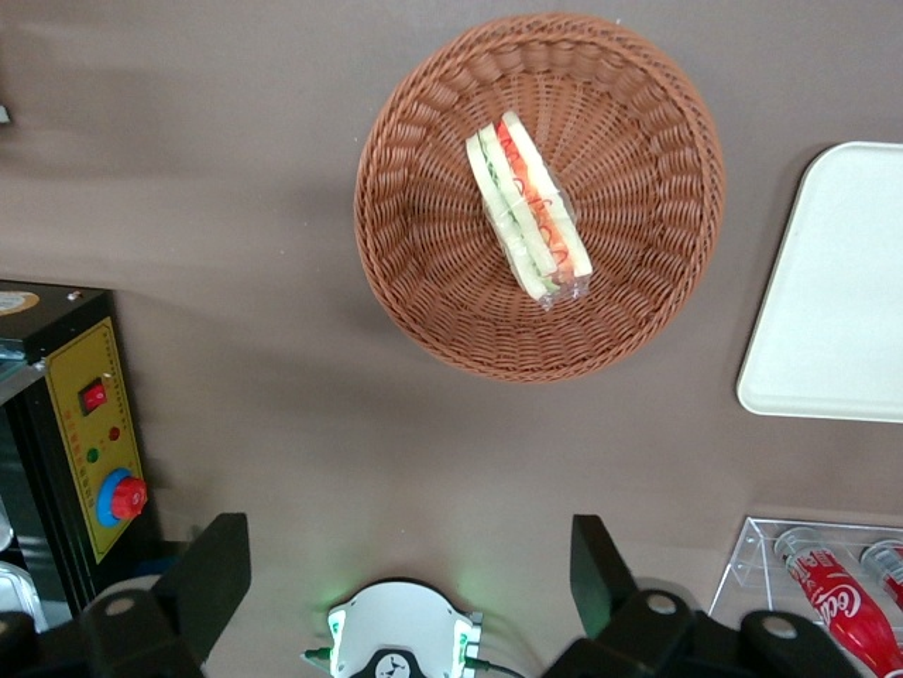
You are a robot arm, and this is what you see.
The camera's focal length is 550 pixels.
Q: What left-right and up-down translation of the end effector aligns it with the reddish-brown wicker basket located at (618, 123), leaving depth alone?
A: Just 0.146 m to the right and 0.184 m up.
Q: Would the hand remain short of the reddish-brown wicker basket following a 0.7 m forward move along its axis?
A: no
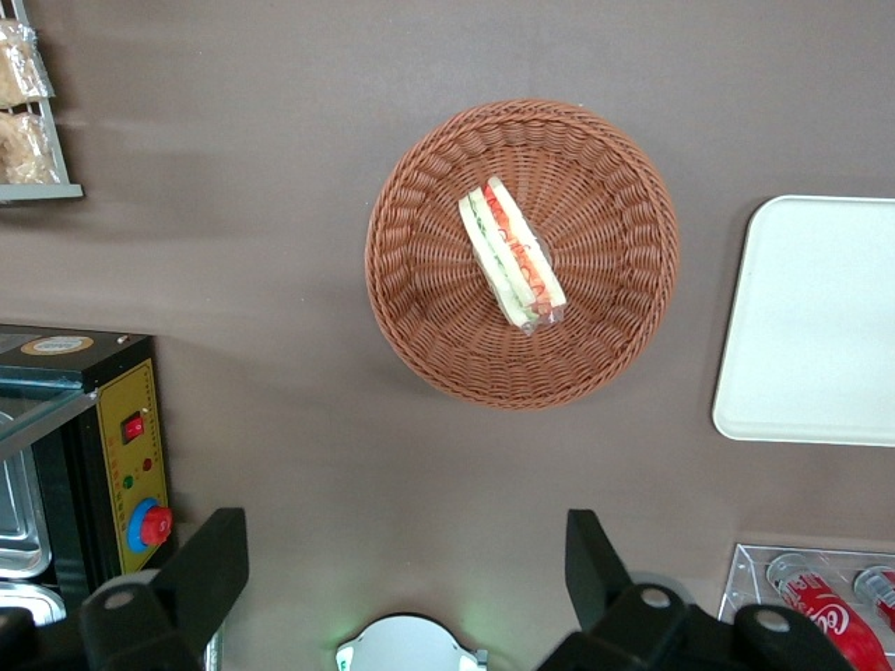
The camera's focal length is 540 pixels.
Q: What left-right and up-down translation of the end effector aligns it with the reddish-brown wicker basket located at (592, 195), leaving depth alone?
A: Just 0.151 m to the right and 0.134 m up.
Q: Would the hand remain short of the reddish-brown wicker basket following a 0.2 m forward move along its axis?
A: yes
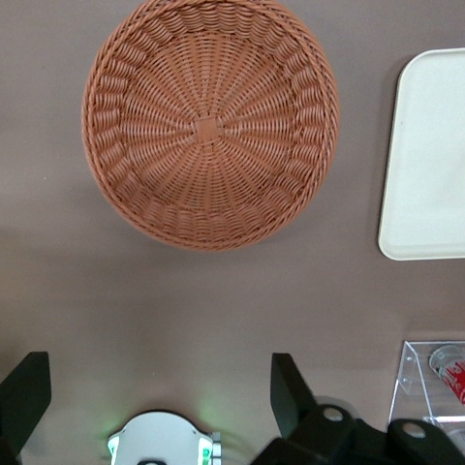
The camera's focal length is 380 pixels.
Q: What left-right and up-down translation of the end effector aligns it with the reddish-brown wicker basket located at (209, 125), leaving depth alone?
A: Just 0.036 m to the right and 0.139 m up.
Q: Would the hand remain short of the reddish-brown wicker basket following a 0.15 m forward move along its axis?
A: yes
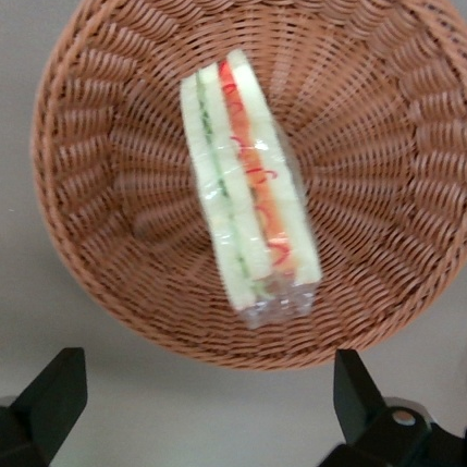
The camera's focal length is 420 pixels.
Q: What left-right and up-down translation of the end effector aligns it with the reddish-brown wicker basket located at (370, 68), leaving depth alone?
A: Just 0.095 m to the right and 0.131 m up.
Q: Would the hand remain short of the reddish-brown wicker basket following a 0.3 m forward move along its axis?
A: no
